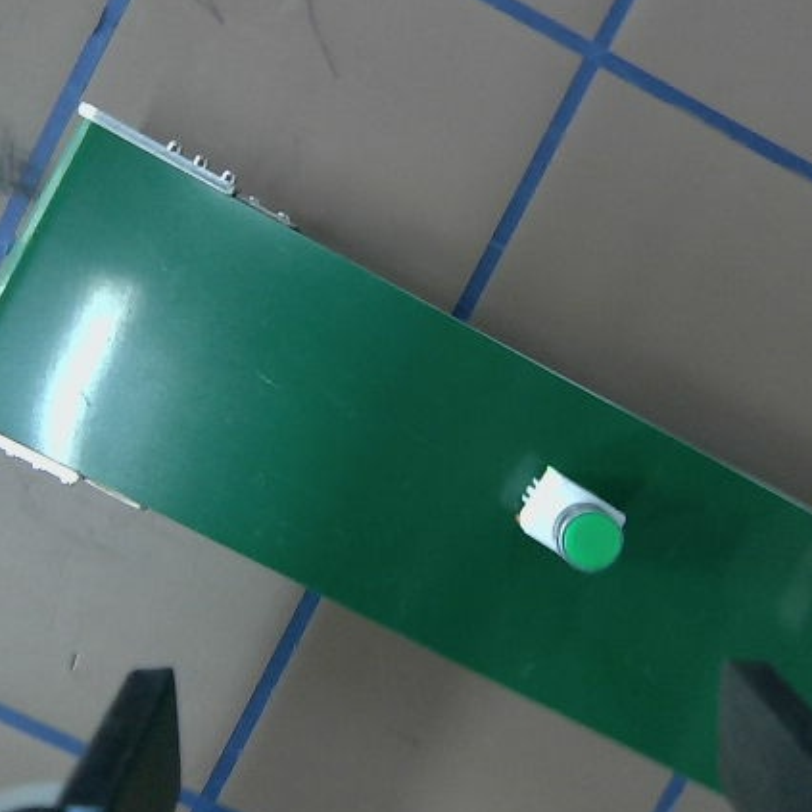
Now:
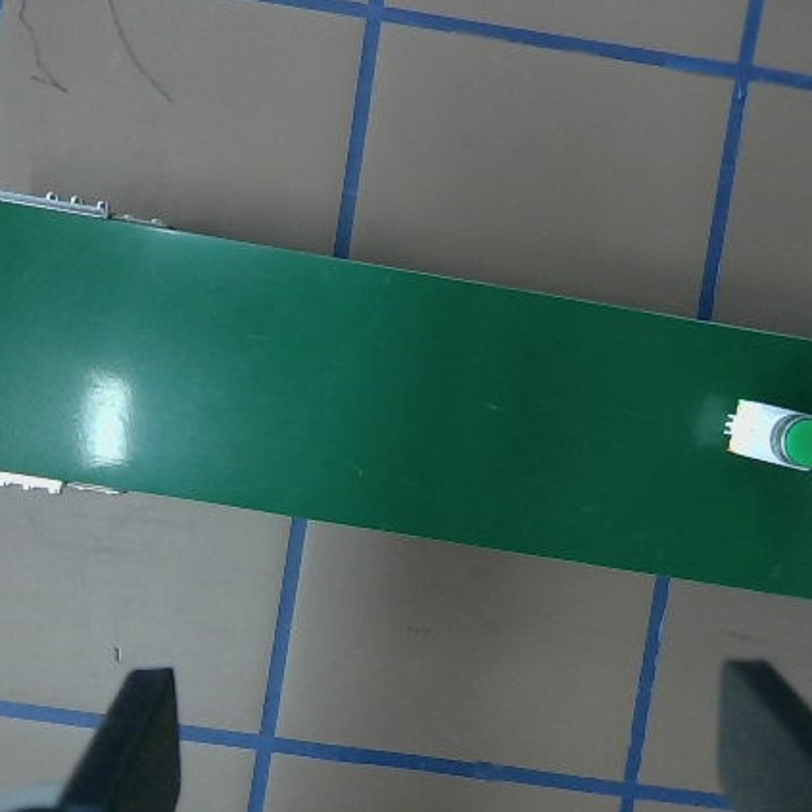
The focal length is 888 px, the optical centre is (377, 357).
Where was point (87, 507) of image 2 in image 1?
[92, 497]
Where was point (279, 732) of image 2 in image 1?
[222, 798]
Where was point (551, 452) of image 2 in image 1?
[635, 622]
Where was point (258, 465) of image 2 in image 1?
[307, 530]
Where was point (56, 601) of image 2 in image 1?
[24, 584]
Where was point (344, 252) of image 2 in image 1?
[469, 309]
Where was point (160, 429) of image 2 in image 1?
[211, 454]
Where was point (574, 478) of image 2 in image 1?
[650, 660]
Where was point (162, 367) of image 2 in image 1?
[236, 386]
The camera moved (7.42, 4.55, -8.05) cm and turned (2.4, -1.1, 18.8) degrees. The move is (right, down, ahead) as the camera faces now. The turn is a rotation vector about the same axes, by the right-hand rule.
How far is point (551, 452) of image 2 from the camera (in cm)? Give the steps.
Same point in image 1: (635, 622)
Lens distortion: small
With the camera's turn undone = (635, 622) rotated by (-2.4, 1.1, -18.8) degrees = (736, 562)
Shift in x = 736 - 551 = 185 px
Pixels from centre = 736 - 377 = 359 px
Depth = (focal length * move right - pixels from centre * move ahead) / shift = (888 * 7.42 - 359 * (-8.05)) / 185 = (6588.96 - (-2889.95)) / 185 = 9478.91 / 185 = 51.2 cm
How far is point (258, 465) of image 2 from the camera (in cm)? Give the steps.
Same point in image 1: (307, 530)
Lens distortion: small
With the camera's turn undone = (307, 530) rotated by (-2.4, 1.1, -18.8) degrees = (389, 579)
Shift in x = 389 - 258 = 131 px
Pixels from centre = 389 - 377 = 12 px
Depth = (focal length * move right - pixels from centre * move ahead) / shift = (888 * 7.42 - 12 * (-8.05)) / 131 = (6588.96 - (-96.6)) / 131 = 6685.56 / 131 = 51.0 cm
